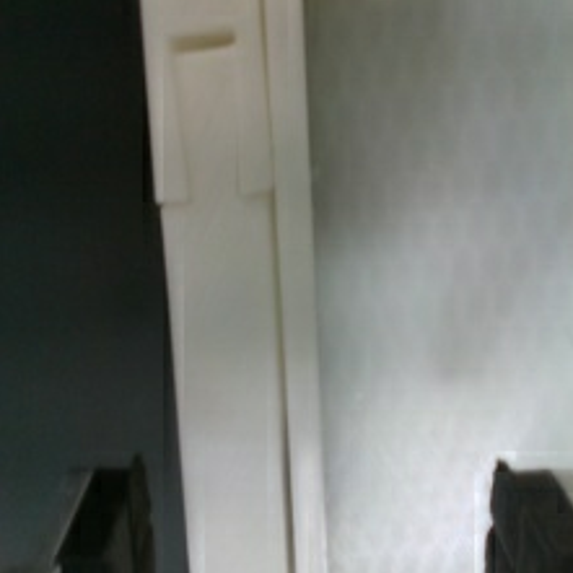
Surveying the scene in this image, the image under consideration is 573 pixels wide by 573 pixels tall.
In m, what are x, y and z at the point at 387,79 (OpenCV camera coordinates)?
(0.024, -0.027, 0.095)

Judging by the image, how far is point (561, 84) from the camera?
93mm

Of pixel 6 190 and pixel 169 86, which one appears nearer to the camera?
pixel 169 86

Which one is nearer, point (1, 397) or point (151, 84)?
point (151, 84)

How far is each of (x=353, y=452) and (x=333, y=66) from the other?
55mm

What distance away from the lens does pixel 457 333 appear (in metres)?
0.102

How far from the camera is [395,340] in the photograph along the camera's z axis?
0.338ft

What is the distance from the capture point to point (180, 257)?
0.078 metres

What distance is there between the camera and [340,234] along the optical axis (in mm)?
100

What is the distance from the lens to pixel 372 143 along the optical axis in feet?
0.318

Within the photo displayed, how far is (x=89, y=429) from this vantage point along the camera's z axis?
0.372ft

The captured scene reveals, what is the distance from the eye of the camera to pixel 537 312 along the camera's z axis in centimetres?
10.0

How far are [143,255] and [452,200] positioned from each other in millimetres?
77

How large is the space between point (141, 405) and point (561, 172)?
110mm

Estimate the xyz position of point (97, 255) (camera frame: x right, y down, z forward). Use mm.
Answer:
(-49, -5, 106)

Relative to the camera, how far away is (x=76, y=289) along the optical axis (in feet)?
0.355

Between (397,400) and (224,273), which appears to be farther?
(397,400)

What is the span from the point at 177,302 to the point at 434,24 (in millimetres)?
66

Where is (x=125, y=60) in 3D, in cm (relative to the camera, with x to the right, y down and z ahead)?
(-3.9, -3.1, 9.9)

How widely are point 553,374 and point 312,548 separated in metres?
0.066

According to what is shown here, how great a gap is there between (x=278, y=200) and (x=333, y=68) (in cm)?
3.1
